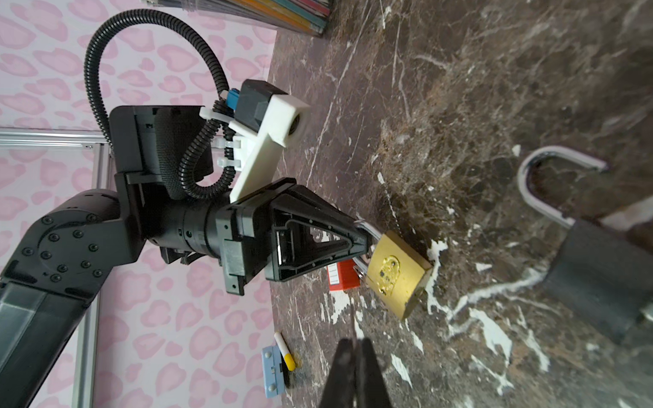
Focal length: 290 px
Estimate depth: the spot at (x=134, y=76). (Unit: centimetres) 67.9 cm
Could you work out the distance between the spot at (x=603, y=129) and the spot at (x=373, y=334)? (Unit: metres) 0.232 m
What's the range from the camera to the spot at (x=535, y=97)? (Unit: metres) 0.117 m
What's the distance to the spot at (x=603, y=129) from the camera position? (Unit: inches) 3.8 in
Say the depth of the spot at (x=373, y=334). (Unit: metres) 0.271 m
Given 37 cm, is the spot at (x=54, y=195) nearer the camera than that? no
